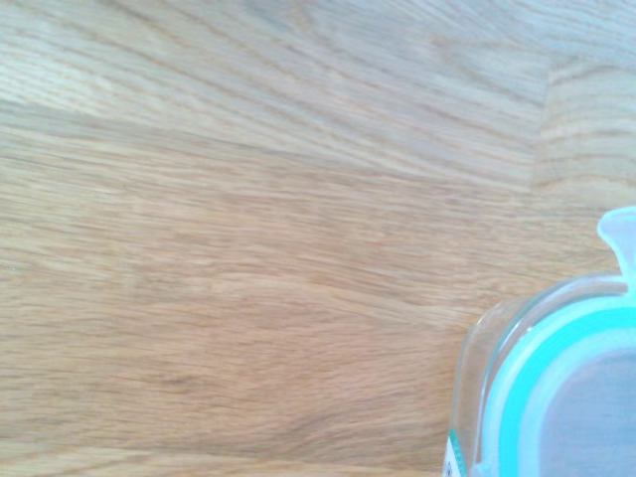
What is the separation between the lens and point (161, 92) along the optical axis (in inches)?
7.38

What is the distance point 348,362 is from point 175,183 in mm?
82

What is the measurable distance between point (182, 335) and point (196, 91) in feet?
0.254

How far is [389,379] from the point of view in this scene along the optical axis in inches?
8.07

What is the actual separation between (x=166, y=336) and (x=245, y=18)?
0.343ft

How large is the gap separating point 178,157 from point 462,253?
10.1 centimetres

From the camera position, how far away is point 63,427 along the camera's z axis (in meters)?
0.185

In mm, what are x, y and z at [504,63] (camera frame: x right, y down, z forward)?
(62, -62, 209)

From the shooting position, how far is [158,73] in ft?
0.613

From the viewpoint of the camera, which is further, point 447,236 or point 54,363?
point 447,236

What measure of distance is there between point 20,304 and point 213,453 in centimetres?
7.6

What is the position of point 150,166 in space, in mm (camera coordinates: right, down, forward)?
(-55, -24, 187)

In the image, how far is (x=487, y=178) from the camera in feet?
0.688

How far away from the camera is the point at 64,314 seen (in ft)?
0.602

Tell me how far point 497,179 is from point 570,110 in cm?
3.7

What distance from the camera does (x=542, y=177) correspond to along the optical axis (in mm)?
214

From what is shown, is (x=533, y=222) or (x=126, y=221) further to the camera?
(x=533, y=222)

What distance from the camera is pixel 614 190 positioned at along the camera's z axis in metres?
0.219

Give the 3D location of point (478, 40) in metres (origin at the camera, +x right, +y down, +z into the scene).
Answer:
(0.052, -0.070, 0.207)

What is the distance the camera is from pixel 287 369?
0.198 meters
